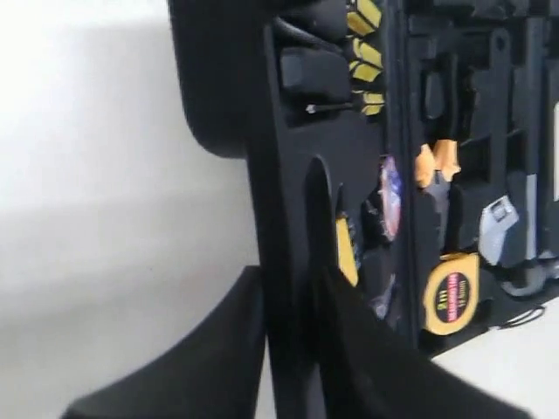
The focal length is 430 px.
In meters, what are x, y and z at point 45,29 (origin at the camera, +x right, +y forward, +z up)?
(-0.120, 0.224, 0.084)

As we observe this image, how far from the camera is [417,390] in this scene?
0.203 ft

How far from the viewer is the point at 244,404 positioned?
69mm

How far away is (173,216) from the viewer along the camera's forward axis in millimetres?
264

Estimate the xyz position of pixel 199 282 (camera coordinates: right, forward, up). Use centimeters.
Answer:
(-5.1, 27.6, -5.8)

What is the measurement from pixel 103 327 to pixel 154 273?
0.04 m

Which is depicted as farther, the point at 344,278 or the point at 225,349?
the point at 344,278

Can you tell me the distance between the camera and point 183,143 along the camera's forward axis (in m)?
0.26

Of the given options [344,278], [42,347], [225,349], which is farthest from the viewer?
[42,347]

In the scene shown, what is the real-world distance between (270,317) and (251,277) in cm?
1.1

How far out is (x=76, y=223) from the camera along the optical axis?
0.786 ft

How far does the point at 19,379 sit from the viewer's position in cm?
23.4

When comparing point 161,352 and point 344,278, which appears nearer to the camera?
point 344,278

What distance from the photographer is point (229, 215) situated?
28.0cm

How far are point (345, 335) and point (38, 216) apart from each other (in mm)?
205

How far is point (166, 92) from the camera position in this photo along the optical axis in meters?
0.25

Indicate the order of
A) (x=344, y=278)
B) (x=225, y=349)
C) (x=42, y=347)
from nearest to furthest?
(x=225, y=349) < (x=344, y=278) < (x=42, y=347)

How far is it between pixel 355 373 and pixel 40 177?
0.706ft

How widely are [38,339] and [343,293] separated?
20.8 cm

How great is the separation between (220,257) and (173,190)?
0.05 metres

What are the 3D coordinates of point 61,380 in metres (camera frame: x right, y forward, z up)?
(-0.122, 0.244, -0.106)

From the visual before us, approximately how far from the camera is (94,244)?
0.24 meters
